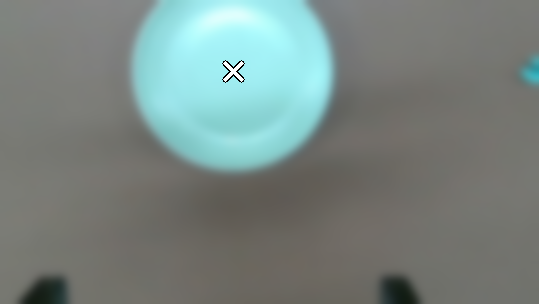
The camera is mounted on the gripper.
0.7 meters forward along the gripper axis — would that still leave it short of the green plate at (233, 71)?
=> no
